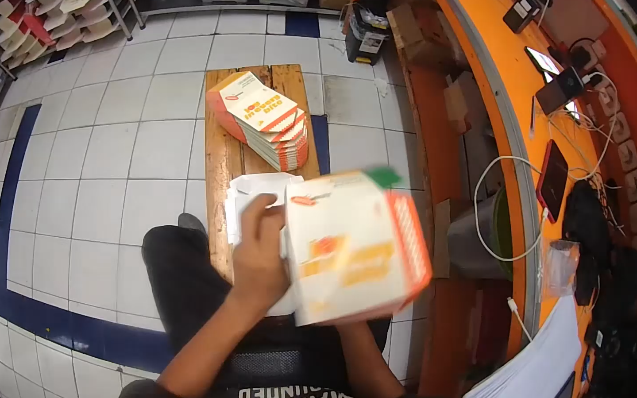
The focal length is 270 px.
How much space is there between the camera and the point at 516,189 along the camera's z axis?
1.195ft

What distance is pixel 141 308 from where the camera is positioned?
867mm

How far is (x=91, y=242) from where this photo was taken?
87.7 cm

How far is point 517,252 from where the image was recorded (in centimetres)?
35.4

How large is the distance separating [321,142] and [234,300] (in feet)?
3.201

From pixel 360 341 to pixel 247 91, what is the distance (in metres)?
0.539

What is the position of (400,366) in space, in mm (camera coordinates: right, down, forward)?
(408, 758, 1053)

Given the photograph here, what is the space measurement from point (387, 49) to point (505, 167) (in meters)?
1.340

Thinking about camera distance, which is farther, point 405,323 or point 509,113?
point 405,323

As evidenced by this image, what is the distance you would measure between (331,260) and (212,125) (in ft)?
1.854

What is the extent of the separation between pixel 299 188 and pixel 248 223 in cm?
7.0

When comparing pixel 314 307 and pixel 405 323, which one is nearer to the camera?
pixel 314 307

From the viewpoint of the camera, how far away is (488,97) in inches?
16.28

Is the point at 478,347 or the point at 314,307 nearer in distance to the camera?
the point at 314,307

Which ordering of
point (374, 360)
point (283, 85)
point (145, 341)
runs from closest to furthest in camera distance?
point (374, 360) < point (283, 85) < point (145, 341)

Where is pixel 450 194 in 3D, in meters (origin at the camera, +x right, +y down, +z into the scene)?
(0.473, -0.018, 0.893)

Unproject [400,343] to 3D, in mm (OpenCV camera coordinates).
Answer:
(390, 633, 1062)

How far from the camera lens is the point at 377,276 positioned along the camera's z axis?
25.0 cm

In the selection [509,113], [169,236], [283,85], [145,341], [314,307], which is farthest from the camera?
[145,341]

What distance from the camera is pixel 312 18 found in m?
1.378

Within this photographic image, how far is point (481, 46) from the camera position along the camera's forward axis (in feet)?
1.327

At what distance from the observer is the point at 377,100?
51.18 inches

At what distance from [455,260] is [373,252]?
2.178 feet
